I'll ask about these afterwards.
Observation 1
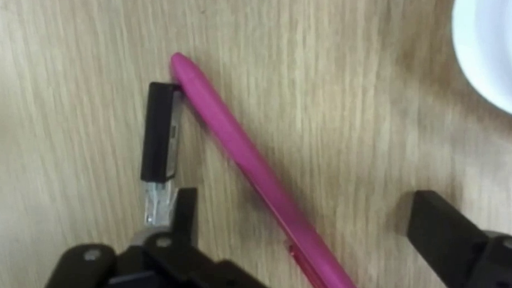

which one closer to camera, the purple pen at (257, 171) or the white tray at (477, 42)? The white tray
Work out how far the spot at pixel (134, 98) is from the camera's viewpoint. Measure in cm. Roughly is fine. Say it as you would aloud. Seventeen centimetres
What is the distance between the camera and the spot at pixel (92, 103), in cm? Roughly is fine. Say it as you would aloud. Seventeen centimetres
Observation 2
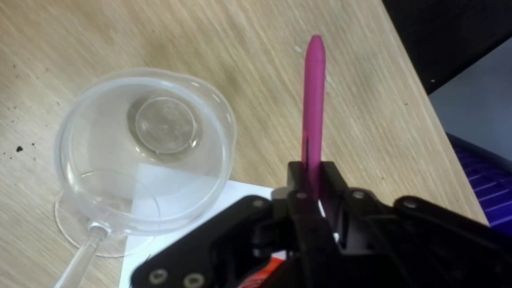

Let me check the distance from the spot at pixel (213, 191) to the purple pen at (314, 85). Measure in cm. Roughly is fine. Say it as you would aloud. Nine centimetres
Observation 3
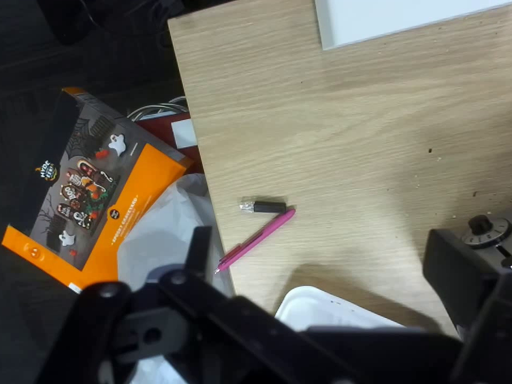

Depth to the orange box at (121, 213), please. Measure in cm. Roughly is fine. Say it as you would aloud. Sixty-eight centimetres
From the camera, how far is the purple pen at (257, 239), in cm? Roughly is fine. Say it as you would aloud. Fifty-one centimetres
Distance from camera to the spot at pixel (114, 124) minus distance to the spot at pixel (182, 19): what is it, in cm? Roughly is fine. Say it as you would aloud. Eighteen centimetres
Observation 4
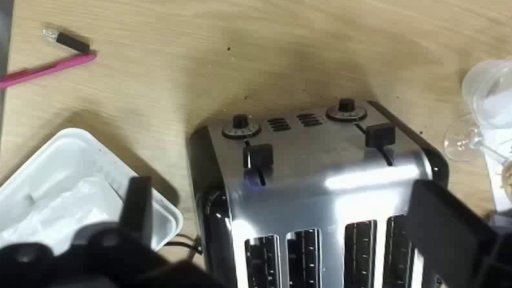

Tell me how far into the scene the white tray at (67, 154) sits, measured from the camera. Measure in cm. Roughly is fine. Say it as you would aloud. Sixty-one centimetres
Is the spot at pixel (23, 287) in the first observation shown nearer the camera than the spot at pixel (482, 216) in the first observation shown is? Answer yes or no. No
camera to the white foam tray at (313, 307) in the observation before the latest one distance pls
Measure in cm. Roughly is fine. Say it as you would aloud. Fifty-one centimetres
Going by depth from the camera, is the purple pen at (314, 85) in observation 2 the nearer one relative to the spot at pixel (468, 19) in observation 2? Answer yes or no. Yes
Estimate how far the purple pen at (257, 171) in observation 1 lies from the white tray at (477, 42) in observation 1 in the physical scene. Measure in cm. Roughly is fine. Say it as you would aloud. Eight centimetres
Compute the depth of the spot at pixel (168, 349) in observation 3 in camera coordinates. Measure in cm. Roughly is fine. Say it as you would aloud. Twelve centimetres
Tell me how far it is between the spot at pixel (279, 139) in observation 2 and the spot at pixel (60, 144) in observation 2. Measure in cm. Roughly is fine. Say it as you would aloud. Fifteen centimetres
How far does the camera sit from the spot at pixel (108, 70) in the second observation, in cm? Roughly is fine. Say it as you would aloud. Twenty-two centimetres
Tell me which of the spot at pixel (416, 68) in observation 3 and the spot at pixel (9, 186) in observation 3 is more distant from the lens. The spot at pixel (9, 186) in observation 3
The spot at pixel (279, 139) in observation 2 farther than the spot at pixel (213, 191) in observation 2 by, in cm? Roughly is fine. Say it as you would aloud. Six centimetres
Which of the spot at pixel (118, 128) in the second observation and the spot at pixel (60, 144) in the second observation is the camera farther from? The spot at pixel (118, 128) in the second observation
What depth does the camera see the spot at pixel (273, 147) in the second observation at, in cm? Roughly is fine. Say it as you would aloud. Twenty-five centimetres
